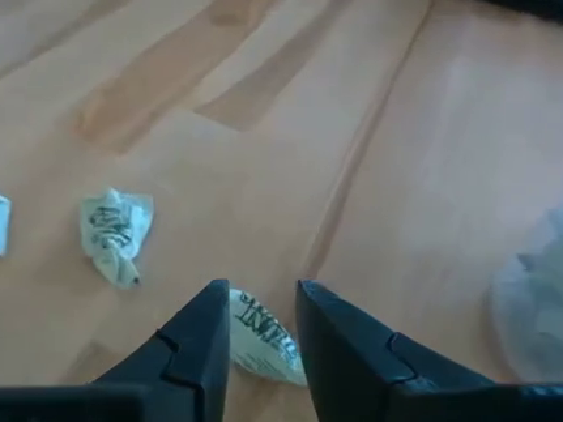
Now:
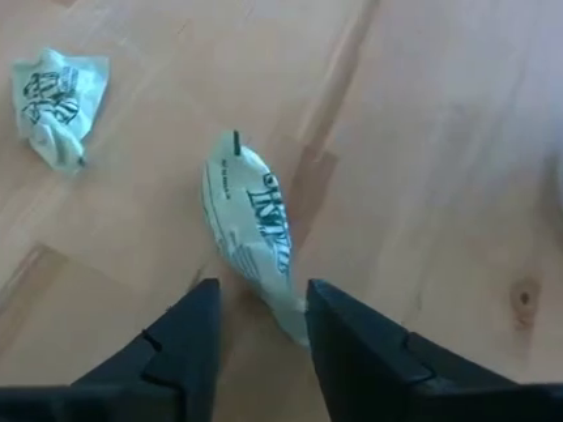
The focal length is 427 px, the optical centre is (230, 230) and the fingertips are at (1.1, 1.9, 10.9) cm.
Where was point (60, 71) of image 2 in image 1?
[120, 206]
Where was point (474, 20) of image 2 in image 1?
[430, 185]
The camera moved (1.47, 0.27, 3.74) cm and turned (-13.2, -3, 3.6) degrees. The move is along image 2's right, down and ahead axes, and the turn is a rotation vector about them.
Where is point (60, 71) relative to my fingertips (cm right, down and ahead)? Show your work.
Same point in image 1: (120, 206)
Lens distortion: small
Without the rotation = (120, 206) rotated by (13.2, 3, -3.6) degrees = (135, 112)
Parallax in x = 135 - 60 = 75 px
Pixels from centre = 135 - 230 = -95 px
Depth = (focal length * move right - pixels from centre * move ahead) / parallax = (427 * 1.47 - (-95) * 3.74) / 75 = (627.69 - (-355.3)) / 75 = 982.99 / 75 = 13.1 cm
Right of the camera = (x - centre x) * depth / focal length = (60 - 230) * 13.1 / 427 = -5.2 cm
Down from the camera = (y - centre y) * depth / focal length = (71 - 230) * 13.1 / 427 = -4.9 cm
From the fingertips = (right, down, depth) - fingertips = (-5.2, -4.9, 13.1) - (1.1, 1.9, 10.9) = (-6.3, -6.8, 2.2) cm
If I closed now, would that point be between the fingertips? no
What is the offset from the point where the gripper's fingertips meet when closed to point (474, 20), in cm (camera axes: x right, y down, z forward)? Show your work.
Same point in image 1: (430, 185)
Lens distortion: small
Without the rotation = (430, 185) rotated by (13.2, 3, -3.6) degrees = (464, 64)
Parallax in y = 64 - 20 = 44 px
Pixels from centre = 64 - 230 = -166 px
Depth = (focal length * move down - pixels from centre * move ahead) / parallax = (427 * 0.27 - (-166) * 3.74) / 44 = (115.29 - (-620.84)) / 44 = 736.13 / 44 = 16.7 cm
Right of the camera ≈ 9.7 cm
Down from the camera ≈ -8.3 cm
From the fingertips = (right, down, depth) - fingertips = (9.7, -8.3, 16.7) - (1.1, 1.9, 10.9) = (8.6, -10.2, 5.8) cm
If I closed now, would that point be between the fingertips? no
